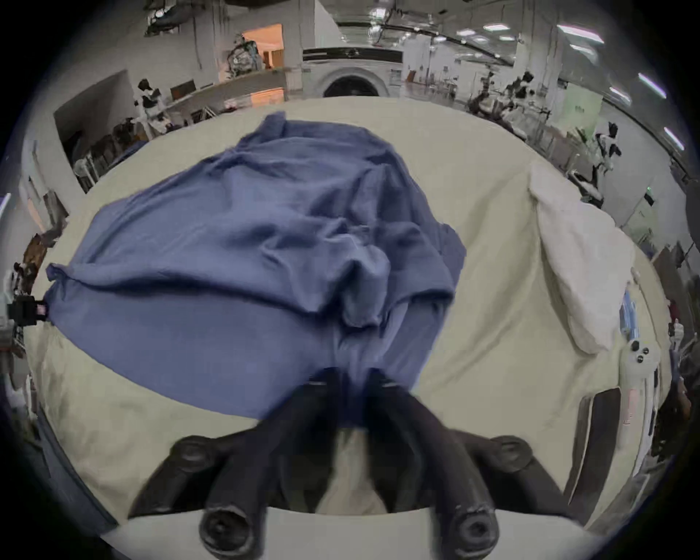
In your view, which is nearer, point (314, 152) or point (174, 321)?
point (174, 321)

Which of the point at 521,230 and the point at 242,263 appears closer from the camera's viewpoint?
the point at 242,263

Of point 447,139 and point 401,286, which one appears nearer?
point 401,286

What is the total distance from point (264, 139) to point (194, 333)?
0.21m

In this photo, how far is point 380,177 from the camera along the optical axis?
15.2cm

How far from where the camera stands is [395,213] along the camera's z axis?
0.454 feet

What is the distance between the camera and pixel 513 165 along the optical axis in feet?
0.86

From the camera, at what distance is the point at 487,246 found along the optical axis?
0.15 m

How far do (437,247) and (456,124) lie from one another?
0.50m

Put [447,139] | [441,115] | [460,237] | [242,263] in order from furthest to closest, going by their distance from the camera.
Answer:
[441,115] → [447,139] → [460,237] → [242,263]

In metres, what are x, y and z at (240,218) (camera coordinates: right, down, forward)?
(-0.075, -0.042, 0.125)

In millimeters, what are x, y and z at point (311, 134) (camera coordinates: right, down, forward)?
(-43, -162, 193)

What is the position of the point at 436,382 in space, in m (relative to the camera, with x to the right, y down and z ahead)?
(0.048, 0.057, 0.100)

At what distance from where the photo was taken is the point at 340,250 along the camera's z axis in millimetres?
109

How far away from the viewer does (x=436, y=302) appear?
0.342ft

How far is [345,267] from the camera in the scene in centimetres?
10.0

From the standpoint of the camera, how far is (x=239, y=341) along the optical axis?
0.311ft

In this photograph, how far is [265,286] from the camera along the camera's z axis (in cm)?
10.6

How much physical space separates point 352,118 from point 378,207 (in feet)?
1.12

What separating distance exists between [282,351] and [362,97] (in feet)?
2.62

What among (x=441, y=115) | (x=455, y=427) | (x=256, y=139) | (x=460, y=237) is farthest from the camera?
(x=441, y=115)

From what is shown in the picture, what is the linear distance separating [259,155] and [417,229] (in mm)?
172

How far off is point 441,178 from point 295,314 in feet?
0.70
